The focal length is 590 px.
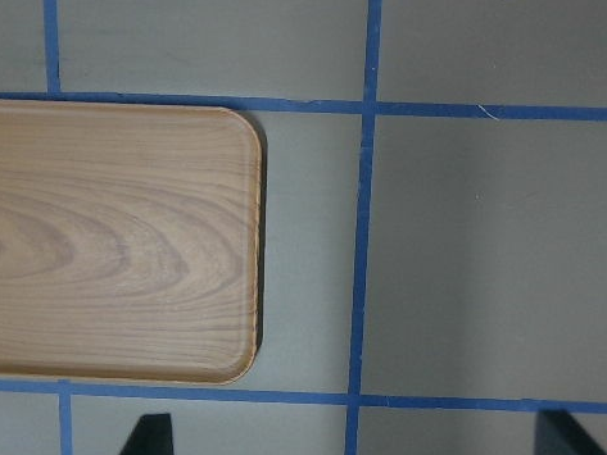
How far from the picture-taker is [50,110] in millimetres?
458

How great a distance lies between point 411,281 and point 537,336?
0.371ft

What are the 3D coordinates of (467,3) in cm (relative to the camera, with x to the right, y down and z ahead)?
(12.2, -16.7, 43.6)

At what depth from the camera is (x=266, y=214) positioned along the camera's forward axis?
0.470 m

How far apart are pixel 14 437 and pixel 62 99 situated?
291 mm

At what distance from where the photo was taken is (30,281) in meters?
0.484

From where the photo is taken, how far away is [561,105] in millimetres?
449

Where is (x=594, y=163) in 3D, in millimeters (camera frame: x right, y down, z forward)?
(225, -50, 457)

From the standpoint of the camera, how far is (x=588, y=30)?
438mm

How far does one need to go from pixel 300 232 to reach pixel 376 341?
11.0cm

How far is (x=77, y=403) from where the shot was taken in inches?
19.89

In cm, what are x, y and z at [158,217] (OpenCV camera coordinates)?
(-11.5, -0.8, 47.2)

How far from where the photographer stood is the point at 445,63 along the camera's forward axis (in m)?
0.445

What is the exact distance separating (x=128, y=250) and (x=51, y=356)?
0.375ft

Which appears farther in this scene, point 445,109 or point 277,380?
point 277,380

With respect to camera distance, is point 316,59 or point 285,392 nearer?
point 316,59

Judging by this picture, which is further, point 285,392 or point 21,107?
point 285,392

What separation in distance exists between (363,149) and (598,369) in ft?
0.873

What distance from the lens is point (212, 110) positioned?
0.455 m

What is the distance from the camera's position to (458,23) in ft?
1.440

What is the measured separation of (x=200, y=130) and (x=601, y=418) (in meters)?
0.405
